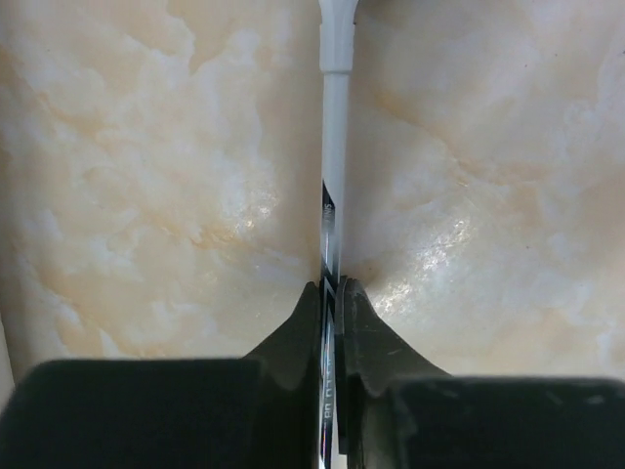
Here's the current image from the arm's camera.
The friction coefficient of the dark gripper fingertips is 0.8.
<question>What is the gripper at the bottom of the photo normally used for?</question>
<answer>Grasping and holding objects</answer>
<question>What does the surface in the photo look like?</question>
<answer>It is a shiny, marble-patterned surface in cream and light orange-brown tones.</answer>
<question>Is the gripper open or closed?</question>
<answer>Closed around a thin shaft</answer>
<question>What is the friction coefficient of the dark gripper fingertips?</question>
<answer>The friction coefficient of the dark gripper fingertips is 0.8.</answer>
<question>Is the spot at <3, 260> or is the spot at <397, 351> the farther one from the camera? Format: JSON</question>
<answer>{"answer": "spot at <3, 260>"}</answer>
